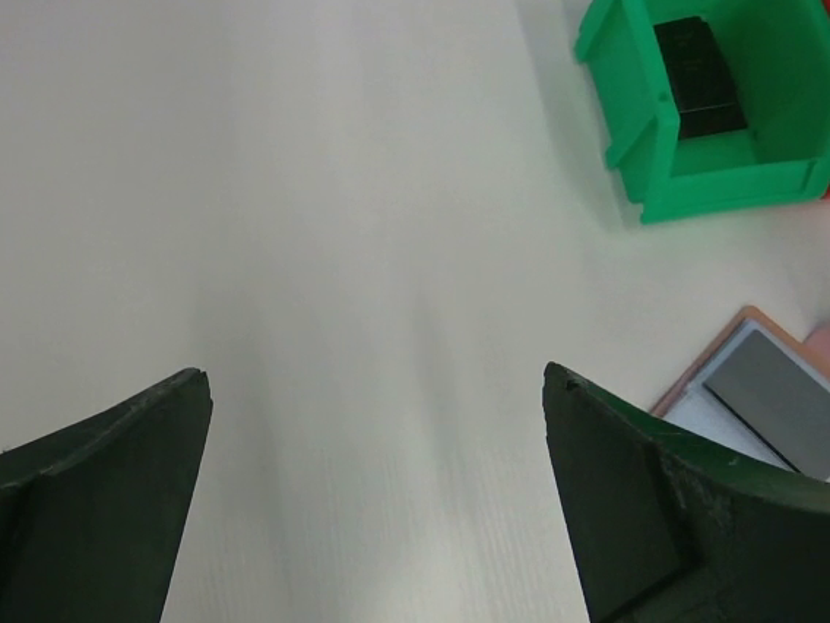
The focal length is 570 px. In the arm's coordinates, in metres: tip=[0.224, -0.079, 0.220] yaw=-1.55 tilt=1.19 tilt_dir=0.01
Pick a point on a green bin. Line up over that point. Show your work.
Green bin: at (760, 3)
Going straight down, the gripper lands at: (368, 446)
Offset right in the picture ≈ 0.264 m
Offset up in the picture ≈ 0.288 m
Picture right, in the arm's axes = (cos(yaw), sin(yaw)) = (cos(-1.55), sin(-1.55)) = (0.021, -1.000)
Picture up, in the arm's axes = (-sin(yaw), cos(yaw)) = (1.000, 0.021)
Move = offset right · picture right + offset up · picture up = 0.264 · (0.021, -1.000) + 0.288 · (1.000, 0.021) = (0.294, -0.258) m
Target = tip + move = (0.224, -0.079) + (0.294, -0.258) = (0.518, -0.337) m
Length of the move = √(0.294² + (-0.258)²) = 0.391 m
Lined up already (within 0.02 m)? 0.391 ≥ 0.02, so no
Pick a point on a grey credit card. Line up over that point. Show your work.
Grey credit card: at (779, 401)
Going straight down, the gripper lands at: (368, 446)
Offset right in the picture ≈ 0.254 m
Offset up in the picture ≈ 0.027 m
Picture right, in the arm's axes = (cos(yaw), sin(yaw)) = (cos(-1.55), sin(-1.55)) = (0.021, -1.000)
Picture up, in the arm's axes = (-sin(yaw), cos(yaw)) = (1.000, 0.021)
Move = offset right · picture right + offset up · picture up = 0.254 · (0.021, -1.000) + 0.027 · (1.000, 0.021) = (0.032, -0.253) m
Target = tip + move = (0.224, -0.079) + (0.032, -0.253) = (0.256, -0.332) m
Length of the move = √(0.032² + (-0.253)²) = 0.255 m
Lined up already (within 0.02 m)? 0.255 ≥ 0.02, so no
